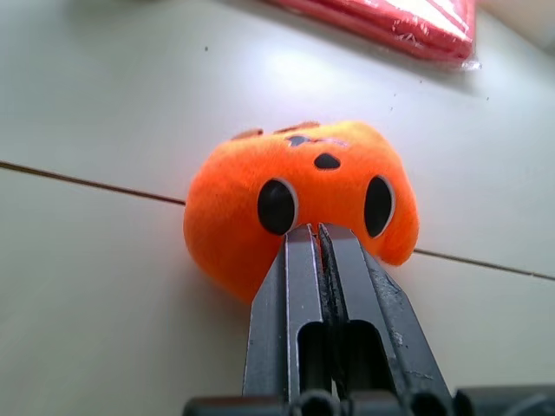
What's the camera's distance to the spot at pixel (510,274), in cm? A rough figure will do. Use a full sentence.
The spot at pixel (510,274) appears at a camera distance of 20 centimetres.

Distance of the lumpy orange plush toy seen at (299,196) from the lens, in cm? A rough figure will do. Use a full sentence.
The lumpy orange plush toy seen at (299,196) lies at roughly 11 centimetres from the camera.

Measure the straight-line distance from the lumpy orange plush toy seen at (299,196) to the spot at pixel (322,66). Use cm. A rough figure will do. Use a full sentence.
The 3D distance between the lumpy orange plush toy seen at (299,196) and the spot at pixel (322,66) comes to 17 centimetres.

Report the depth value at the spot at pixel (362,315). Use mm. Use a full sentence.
In this image, the depth of the spot at pixel (362,315) is roughly 62 millimetres.

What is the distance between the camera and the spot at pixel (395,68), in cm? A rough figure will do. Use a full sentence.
The camera sees the spot at pixel (395,68) at a depth of 28 centimetres.

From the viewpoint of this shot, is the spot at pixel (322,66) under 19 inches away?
Yes.

